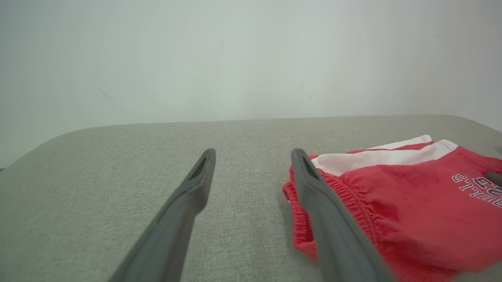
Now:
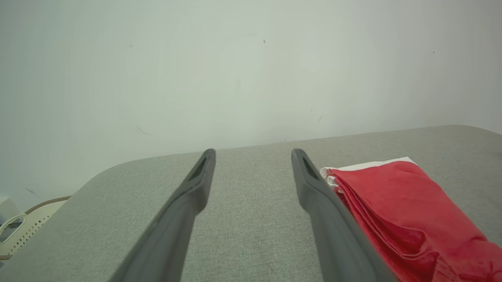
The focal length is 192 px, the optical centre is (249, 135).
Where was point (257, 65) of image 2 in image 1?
[246, 26]
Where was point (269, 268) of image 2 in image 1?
[238, 273]
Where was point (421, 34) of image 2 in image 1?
[427, 13]
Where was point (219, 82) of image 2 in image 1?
[199, 42]
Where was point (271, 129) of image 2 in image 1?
[256, 104]
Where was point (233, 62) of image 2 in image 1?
[217, 19]
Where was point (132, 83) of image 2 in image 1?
[92, 34]
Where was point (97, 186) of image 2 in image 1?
[39, 155]
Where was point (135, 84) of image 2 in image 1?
[95, 36]
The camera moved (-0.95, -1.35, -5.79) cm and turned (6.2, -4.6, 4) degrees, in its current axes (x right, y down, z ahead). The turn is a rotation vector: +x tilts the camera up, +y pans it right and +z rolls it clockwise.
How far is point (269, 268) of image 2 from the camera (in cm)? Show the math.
Same point in image 1: (238, 273)
Lens distortion: small
Without the rotation = (238, 273) rotated by (-6.2, 4.6, -4) degrees = (264, 307)
Shift in y = 307 - 268 = 39 px
Pixels from centre = 307 - 135 = 172 px
Depth = (focal length × move down - pixels from centre × move ahead) / shift = (192 × (-1.35) - 172 × (-5.79)) / 39 = (-259.2 - (-995.88)) / 39 = 736.68 / 39 = 18.9 cm
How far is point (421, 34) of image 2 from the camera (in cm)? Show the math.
Same point in image 1: (427, 13)
Lens distortion: too large to triangulate
Depth by eye ≈ 55.1 cm
